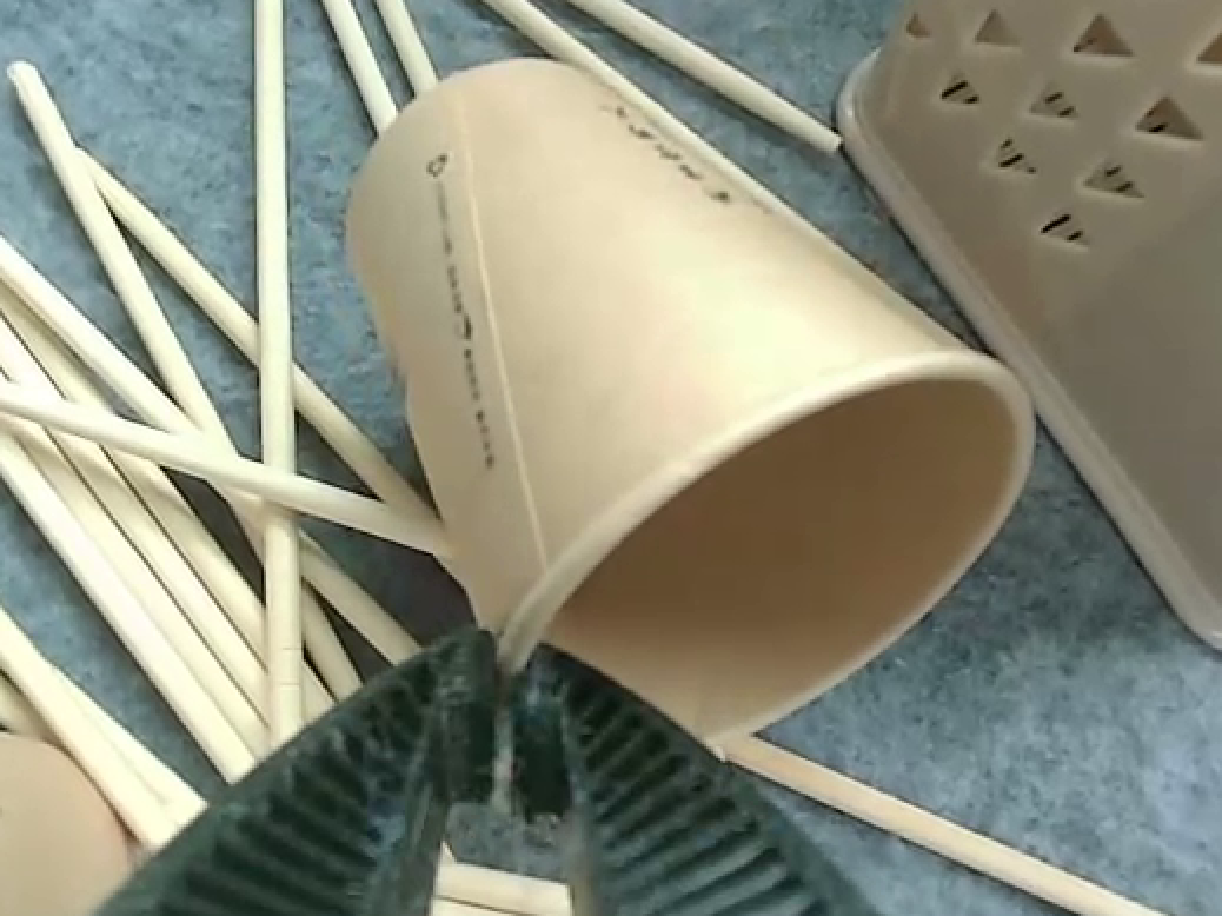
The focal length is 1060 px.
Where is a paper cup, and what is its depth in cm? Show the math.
Pixel: (726, 486)
Edges: (350, 213), (907, 623)
Size in the image = sqrt((907 - 350)**2 + (623 - 213)**2) = 692 px
Physical size ~ 10.0 cm
Depth = focal length * physical size / size in the image = 1060 * 10.0 / 692 = 15.3 cm
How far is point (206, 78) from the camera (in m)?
0.222
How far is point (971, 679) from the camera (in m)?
0.194
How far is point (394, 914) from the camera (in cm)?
8.6
